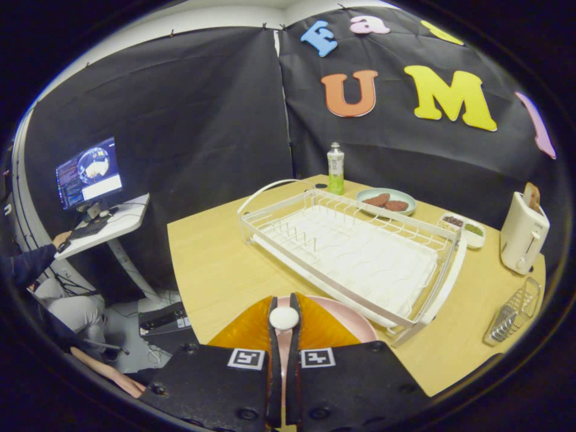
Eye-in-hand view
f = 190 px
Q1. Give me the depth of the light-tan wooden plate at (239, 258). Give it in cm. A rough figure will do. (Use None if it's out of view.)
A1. None

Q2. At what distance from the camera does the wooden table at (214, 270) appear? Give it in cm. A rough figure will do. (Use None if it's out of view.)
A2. about 36 cm

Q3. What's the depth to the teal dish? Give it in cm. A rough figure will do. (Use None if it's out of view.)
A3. about 68 cm

